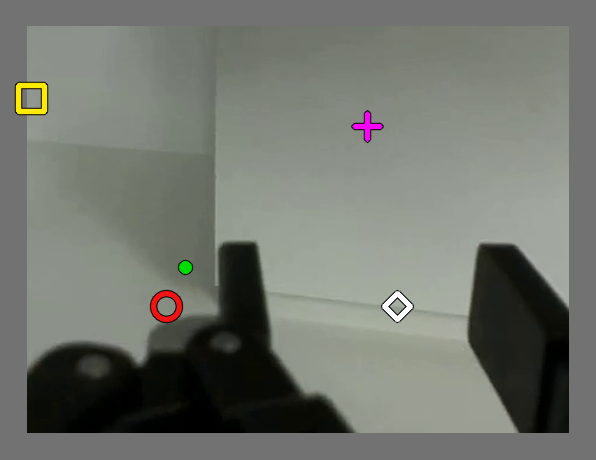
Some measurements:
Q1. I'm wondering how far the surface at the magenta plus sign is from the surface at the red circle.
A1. 19.3 cm.

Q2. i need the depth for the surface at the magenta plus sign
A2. 51.0 cm.

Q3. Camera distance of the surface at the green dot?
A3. 64.7 cm.

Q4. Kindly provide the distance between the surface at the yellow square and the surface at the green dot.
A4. 34.4 cm.

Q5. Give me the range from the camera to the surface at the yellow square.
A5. 88.0 cm.

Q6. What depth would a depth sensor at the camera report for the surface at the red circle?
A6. 59.5 cm.

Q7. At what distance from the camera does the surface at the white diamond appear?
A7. 56.0 cm.

